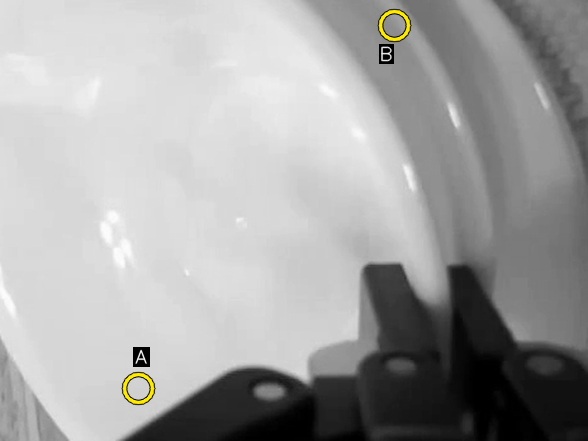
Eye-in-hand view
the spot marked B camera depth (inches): 7
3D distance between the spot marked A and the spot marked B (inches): 4
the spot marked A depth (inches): 9
